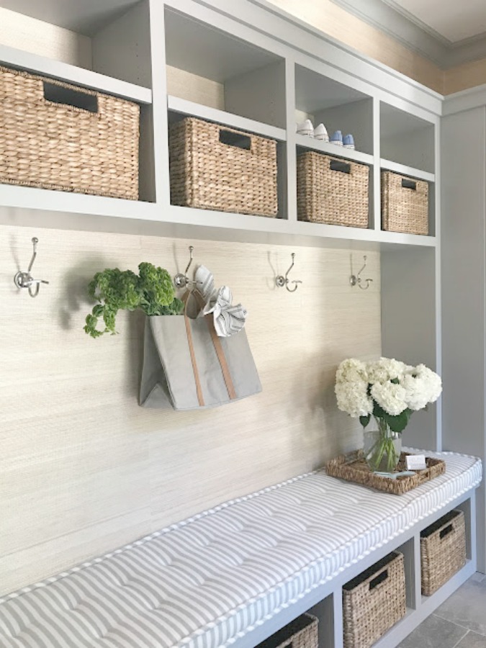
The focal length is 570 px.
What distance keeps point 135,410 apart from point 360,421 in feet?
3.27

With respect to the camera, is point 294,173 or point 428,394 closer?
point 294,173

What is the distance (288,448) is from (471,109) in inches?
65.4

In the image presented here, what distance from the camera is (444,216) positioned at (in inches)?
102

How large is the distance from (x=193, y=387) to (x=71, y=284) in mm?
462

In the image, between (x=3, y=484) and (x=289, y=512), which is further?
(x=289, y=512)

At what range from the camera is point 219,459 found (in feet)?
6.59

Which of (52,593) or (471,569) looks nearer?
(52,593)

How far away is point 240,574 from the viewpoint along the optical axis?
1.53 metres

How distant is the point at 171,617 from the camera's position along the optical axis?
4.42 ft

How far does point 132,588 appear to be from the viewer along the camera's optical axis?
4.86 feet

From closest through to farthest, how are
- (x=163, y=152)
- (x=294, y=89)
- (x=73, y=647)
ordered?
(x=73, y=647)
(x=163, y=152)
(x=294, y=89)

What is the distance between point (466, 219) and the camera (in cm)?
252

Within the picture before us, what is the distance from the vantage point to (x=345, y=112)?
7.34ft

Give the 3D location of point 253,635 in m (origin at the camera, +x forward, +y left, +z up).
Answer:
(1.48, -0.03, -0.81)

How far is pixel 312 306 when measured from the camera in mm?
2371

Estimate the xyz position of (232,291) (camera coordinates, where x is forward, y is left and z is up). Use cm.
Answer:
(204, 4, 11)

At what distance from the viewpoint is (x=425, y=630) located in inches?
83.7

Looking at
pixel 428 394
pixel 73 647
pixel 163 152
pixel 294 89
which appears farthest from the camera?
pixel 428 394

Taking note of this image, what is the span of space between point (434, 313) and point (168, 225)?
1.51 m

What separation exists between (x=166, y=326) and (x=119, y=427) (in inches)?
13.3

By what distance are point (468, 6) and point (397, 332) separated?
1466 millimetres

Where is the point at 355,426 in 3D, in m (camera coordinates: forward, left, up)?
(2.60, -0.51, -0.47)
